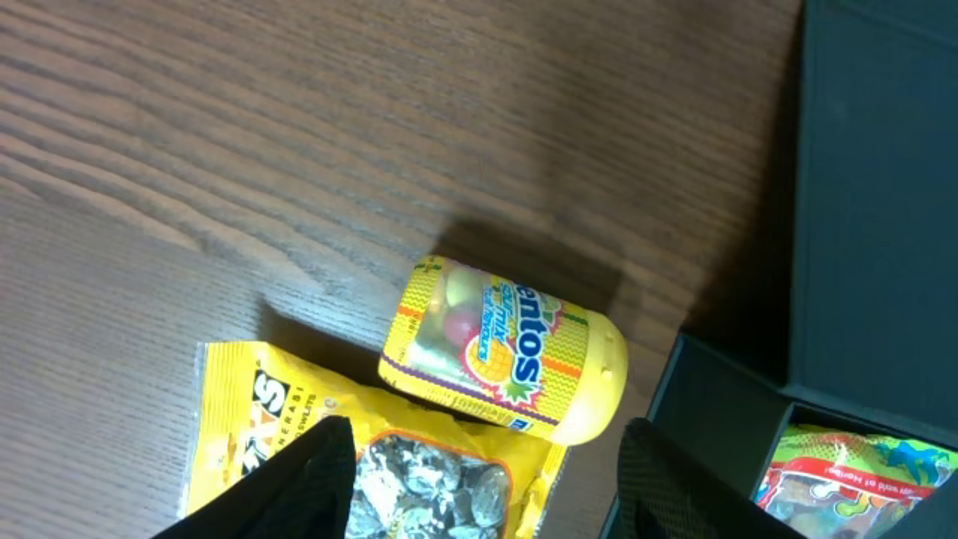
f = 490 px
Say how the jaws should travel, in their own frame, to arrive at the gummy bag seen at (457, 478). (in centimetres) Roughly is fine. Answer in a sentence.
Travel 1 cm to the left, 10 cm down and 8 cm forward.

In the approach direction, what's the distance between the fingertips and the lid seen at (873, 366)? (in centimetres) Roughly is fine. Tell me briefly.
6 cm or so.

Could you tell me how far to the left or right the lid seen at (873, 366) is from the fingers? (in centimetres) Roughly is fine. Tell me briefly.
About 13 cm to the right, I think.

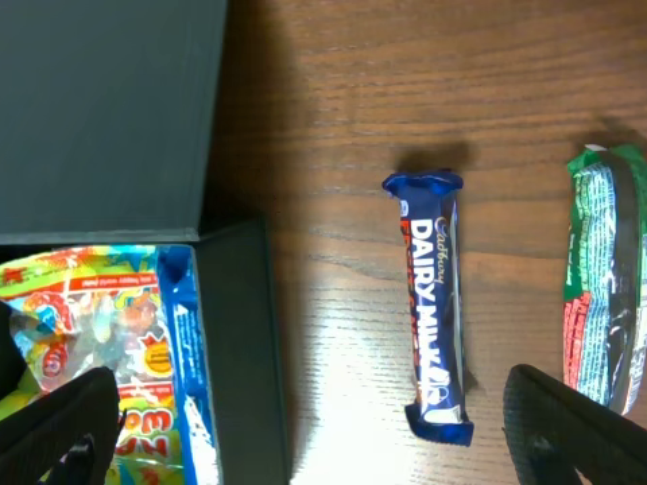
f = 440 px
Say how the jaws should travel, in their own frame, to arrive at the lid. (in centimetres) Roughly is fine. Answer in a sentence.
Travel 12 cm to the left, 2 cm up and 14 cm forward.

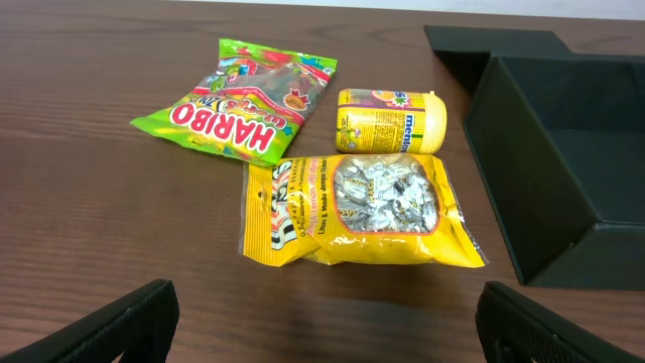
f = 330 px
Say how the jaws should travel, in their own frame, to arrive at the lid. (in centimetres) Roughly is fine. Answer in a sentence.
Travel 9 cm to the right, 1 cm up and 20 cm forward.

